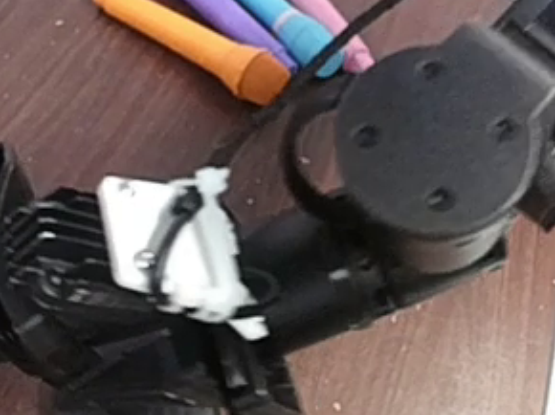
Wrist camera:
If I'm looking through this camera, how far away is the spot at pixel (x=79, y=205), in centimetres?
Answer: Approx. 18.7 cm
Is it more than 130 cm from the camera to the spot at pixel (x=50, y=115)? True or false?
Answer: False
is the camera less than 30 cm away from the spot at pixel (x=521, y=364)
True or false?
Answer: False
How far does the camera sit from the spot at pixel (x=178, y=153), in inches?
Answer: Approx. 21.5 in
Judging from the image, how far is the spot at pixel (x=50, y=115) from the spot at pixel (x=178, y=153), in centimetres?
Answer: Approx. 12.5 cm
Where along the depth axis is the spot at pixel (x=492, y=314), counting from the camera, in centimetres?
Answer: Approx. 49.3 cm
